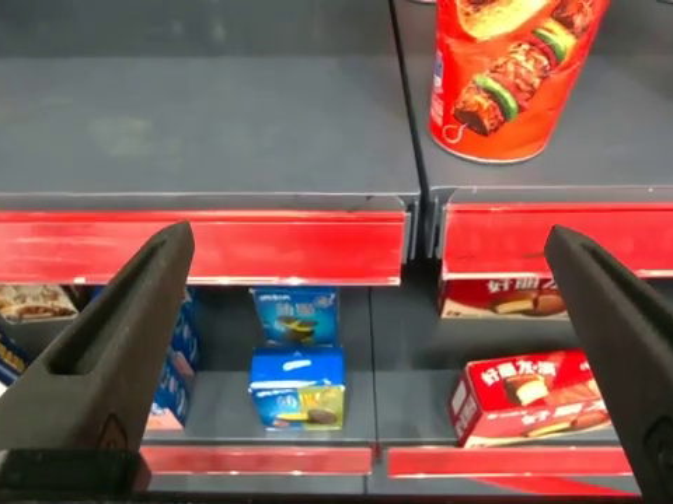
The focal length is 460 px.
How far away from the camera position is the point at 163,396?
1.635 ft

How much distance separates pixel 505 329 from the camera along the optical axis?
604mm

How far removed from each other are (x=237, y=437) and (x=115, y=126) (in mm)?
395

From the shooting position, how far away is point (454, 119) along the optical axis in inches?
9.21

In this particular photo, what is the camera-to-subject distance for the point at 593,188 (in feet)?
0.75

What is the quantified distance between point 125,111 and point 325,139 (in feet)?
0.42

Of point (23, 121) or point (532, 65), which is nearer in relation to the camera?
point (532, 65)

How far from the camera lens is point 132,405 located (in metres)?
0.09

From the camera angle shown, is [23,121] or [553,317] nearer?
[23,121]

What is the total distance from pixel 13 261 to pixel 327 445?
15.61 inches

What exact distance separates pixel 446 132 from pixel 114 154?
184mm

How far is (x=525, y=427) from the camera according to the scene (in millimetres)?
487

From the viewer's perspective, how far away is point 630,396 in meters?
0.09

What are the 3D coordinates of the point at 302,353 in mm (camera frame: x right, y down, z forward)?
(-35, 104, 467)

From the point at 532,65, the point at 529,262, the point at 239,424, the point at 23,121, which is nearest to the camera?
the point at 532,65

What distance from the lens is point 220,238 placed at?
236 millimetres

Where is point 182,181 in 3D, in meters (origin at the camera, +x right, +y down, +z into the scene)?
(-0.081, -0.038, 0.243)

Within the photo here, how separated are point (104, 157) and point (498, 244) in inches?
8.71

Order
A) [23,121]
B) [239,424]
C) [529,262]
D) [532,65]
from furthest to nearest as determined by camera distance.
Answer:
[239,424] → [23,121] → [529,262] → [532,65]

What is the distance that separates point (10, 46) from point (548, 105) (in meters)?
0.37

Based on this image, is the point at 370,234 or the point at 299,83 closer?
the point at 370,234

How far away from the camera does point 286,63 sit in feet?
1.02

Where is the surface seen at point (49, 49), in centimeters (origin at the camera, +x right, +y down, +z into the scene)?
(-20.8, -14.8, 33.1)
